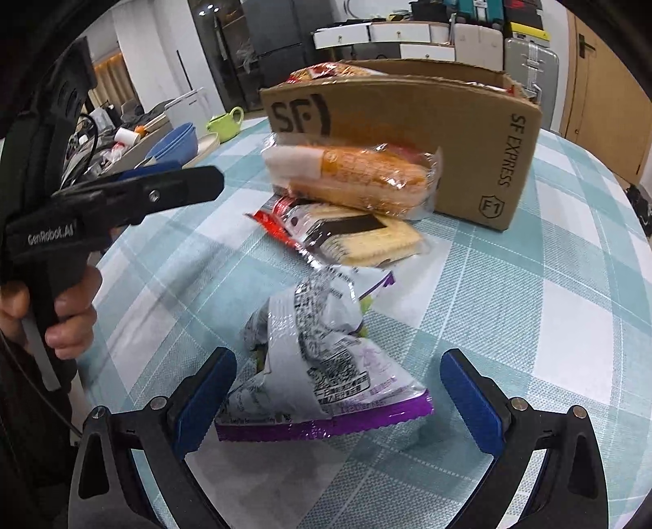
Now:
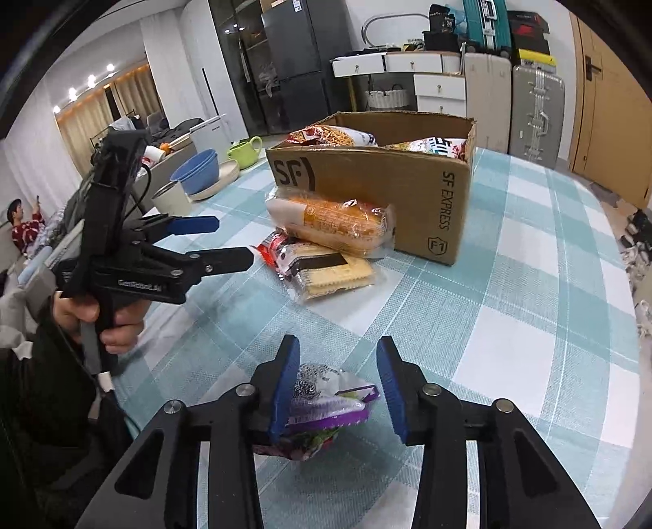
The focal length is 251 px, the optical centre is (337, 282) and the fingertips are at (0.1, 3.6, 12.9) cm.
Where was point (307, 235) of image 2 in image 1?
[325, 193]
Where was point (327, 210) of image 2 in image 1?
[354, 156]
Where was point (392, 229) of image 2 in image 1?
[437, 182]
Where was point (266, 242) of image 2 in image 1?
[267, 207]
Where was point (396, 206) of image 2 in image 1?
[444, 152]
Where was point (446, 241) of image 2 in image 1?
[504, 201]
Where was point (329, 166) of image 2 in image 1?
[350, 103]
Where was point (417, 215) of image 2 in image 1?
[470, 166]
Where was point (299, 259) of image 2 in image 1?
[322, 222]
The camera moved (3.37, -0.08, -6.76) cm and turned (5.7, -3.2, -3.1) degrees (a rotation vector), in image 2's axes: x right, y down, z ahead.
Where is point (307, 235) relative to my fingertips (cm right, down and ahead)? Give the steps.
In image 1: (325, 193)
Lens distortion: small
With the camera's turn undone = (325, 193) rotated by (-5.7, 3.2, 3.1) degrees = (343, 220)
Shift in x = 343 − 307 = 36 px
Pixels from centre = 343 − 337 = 6 px
Depth = (focal length × move right − pixels from centre × move ahead) / shift = (251 × 3.37 − 6 × (-6.76)) / 36 = (845.87 − (-40.56)) / 36 = 886.43 / 36 = 24.6 cm
Right of the camera = (x − centre x) × depth / focal length = (307 − 337) × 24.6 / 251 = -2.9 cm
Down from the camera = (y − centre y) × depth / focal length = (235 − 282) × 24.6 / 251 = -4.6 cm
From the fingertips = (right, down, depth) − fingertips = (-2.9, -4.6, 24.6) − (0.1, 3.6, 12.9) = (-3.0, -8.2, 11.7) cm
Between the fingers? no
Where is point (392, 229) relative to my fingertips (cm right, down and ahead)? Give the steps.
In image 1: (437, 182)
Lens distortion: too large to triangulate
Depth ≈ 23.4 cm
Right of the camera ≈ 5.3 cm
Down from the camera ≈ -5.1 cm
From the fingertips = (right, down, depth) − fingertips = (5.3, -5.1, 23.4) − (0.1, 3.6, 12.9) = (5.2, -8.7, 10.5) cm
Between the fingers? no
